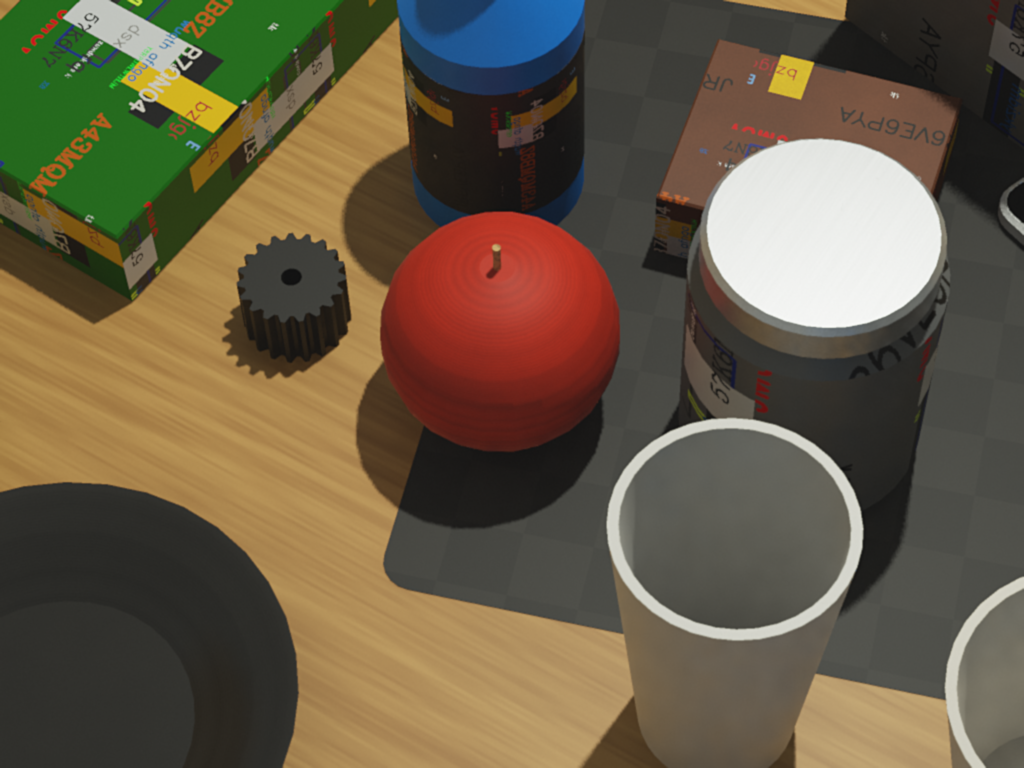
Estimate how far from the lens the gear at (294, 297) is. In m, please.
The camera is 0.839 m from the gear at (294, 297).

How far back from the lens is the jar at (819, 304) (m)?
It's 0.731 m away.

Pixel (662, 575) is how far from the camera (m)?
Approximately 0.748 m.

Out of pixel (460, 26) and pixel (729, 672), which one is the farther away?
The farther one is pixel (460, 26).

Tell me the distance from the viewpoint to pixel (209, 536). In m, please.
It's roughly 0.794 m from the lens.

